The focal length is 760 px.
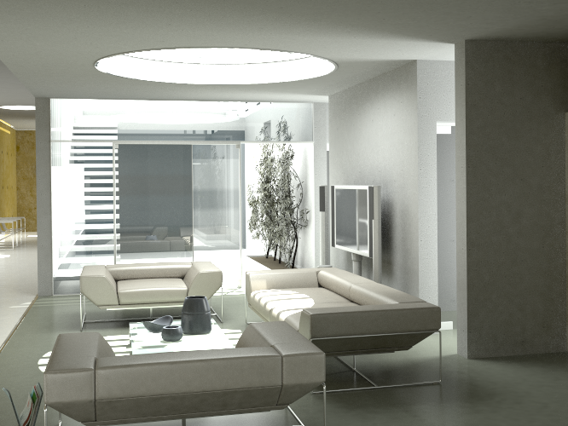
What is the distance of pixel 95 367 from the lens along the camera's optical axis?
3.99 meters

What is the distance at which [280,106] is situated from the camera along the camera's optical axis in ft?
36.3

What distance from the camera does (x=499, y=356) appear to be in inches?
254

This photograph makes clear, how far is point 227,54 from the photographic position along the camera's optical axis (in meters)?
8.59

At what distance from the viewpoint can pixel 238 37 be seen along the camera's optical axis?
6164 millimetres

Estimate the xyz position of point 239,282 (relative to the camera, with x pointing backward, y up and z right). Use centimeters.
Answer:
(-1100, -100, -64)

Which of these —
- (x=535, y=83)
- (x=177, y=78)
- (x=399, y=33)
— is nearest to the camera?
(x=399, y=33)

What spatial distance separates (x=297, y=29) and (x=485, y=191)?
211cm

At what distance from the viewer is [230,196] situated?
1093 cm

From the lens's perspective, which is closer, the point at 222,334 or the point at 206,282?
the point at 222,334

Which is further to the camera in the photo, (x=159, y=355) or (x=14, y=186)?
(x=14, y=186)

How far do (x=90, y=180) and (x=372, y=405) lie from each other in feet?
21.5

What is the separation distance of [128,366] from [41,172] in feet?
23.1

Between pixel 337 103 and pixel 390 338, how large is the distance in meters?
4.97

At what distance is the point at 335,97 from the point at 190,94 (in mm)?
1944

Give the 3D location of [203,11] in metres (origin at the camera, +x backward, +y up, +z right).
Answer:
(-5.21, 1.39, -0.56)

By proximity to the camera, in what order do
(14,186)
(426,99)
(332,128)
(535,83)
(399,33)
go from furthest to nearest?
(14,186) > (332,128) > (426,99) > (535,83) > (399,33)

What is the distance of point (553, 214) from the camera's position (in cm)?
653

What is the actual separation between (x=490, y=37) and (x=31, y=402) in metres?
4.41

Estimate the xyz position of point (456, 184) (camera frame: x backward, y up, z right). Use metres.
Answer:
(-6.51, 0.25, 1.50)

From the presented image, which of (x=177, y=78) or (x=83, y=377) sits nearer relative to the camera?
(x=83, y=377)

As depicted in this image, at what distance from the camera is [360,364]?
6.28m

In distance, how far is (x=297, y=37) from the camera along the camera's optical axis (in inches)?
242
